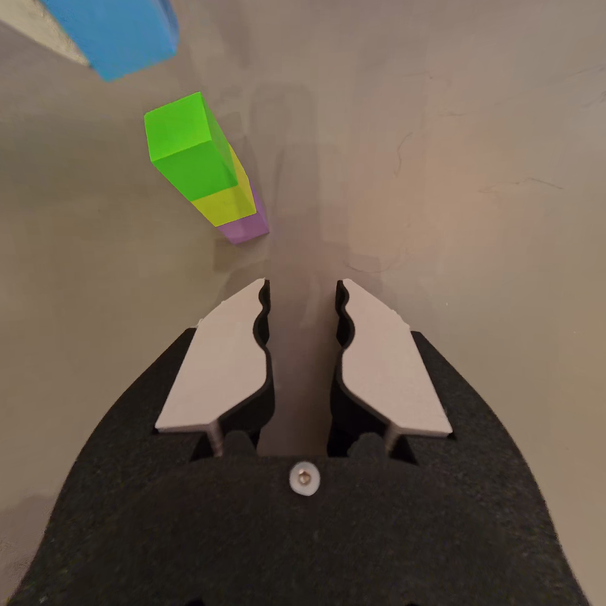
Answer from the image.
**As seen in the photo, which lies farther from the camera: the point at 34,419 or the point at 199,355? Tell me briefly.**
The point at 34,419.

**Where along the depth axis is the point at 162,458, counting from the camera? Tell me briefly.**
About 5.5 centimetres from the camera.

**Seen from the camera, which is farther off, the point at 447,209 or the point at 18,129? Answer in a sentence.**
The point at 18,129 is the farther one.

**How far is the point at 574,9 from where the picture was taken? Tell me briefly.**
16.5 centimetres, roughly.

